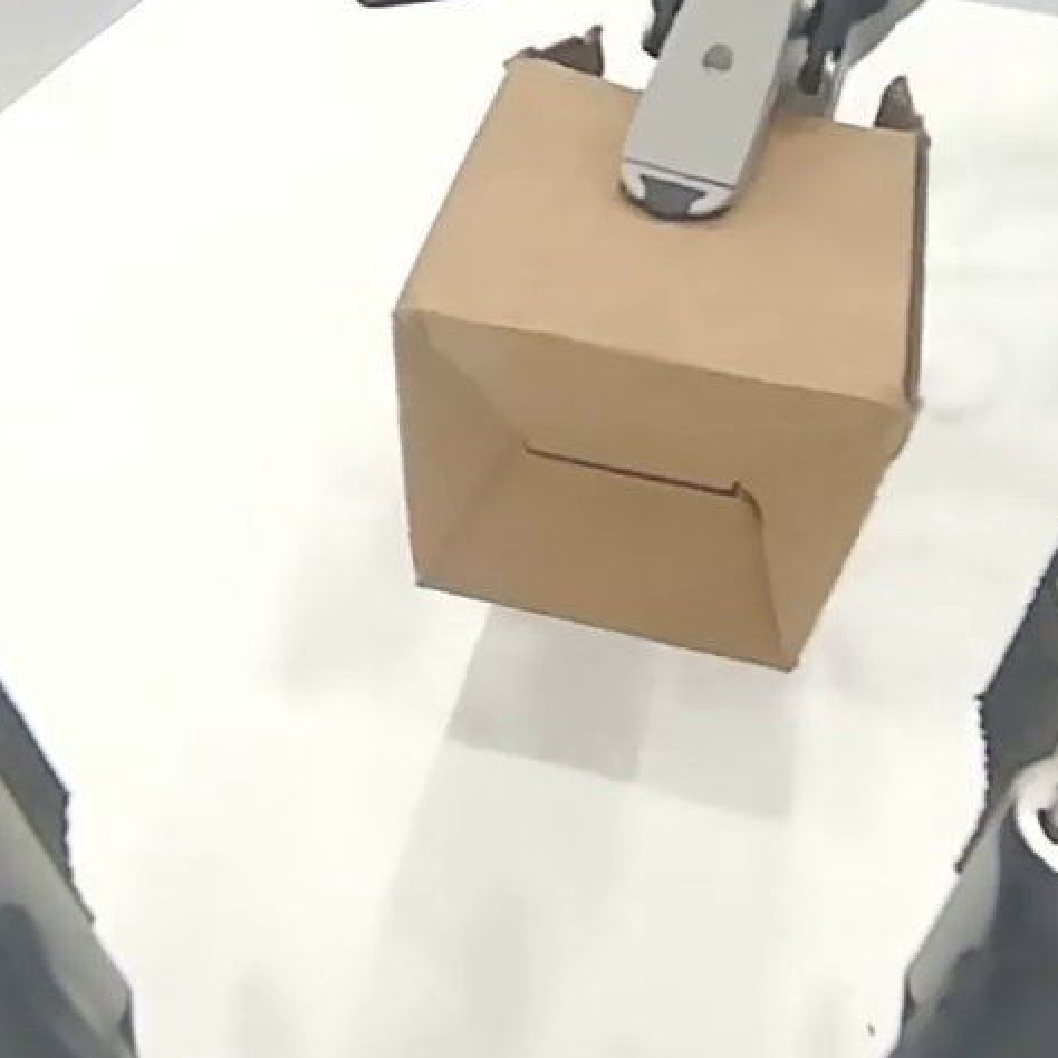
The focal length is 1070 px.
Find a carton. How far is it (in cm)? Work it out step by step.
Pixel: (688, 282)
Opposite edges: (393, 314), (918, 412)
Span in the image = √((918 - 393)² + (412 - 314)²) = 534 px
True span ≈ 8.2 cm
Distance = focal length × true span / span in the image = 1070 × 8.2 / 534 = 16.4 cm
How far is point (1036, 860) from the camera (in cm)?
7.8
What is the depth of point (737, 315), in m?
0.169
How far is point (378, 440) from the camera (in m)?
0.357
